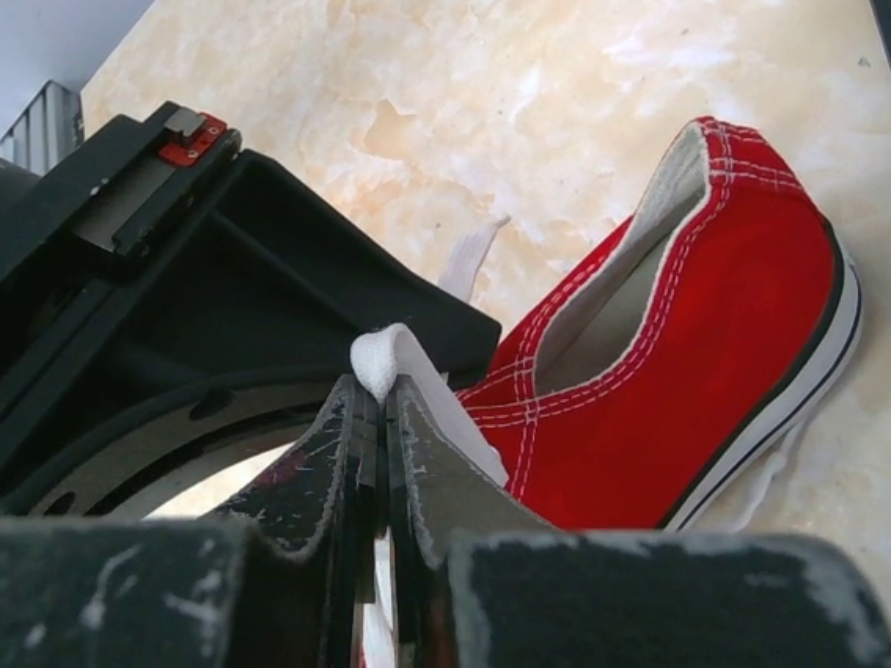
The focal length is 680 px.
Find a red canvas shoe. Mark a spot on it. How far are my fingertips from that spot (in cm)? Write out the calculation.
Where the fingertips would meet: pixel (381, 389), depth ≈ 14.9 cm
Red canvas shoe: pixel (679, 352), depth ≈ 17.1 cm
Forward = object depth - fingertip depth = 17.1 - 14.9 = 2.2 cm
Right of the fingertips ≈ 7.5 cm
Down from the fingertips ≈ -0.6 cm
Total distance = sqrt(forward^2 + right^2 + down^2) = sqrt(2.2^2 + 7.5^2 + (-0.6)^2) = 7.8 cm
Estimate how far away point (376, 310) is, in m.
0.165
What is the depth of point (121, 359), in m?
0.127
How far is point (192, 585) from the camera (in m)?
0.031
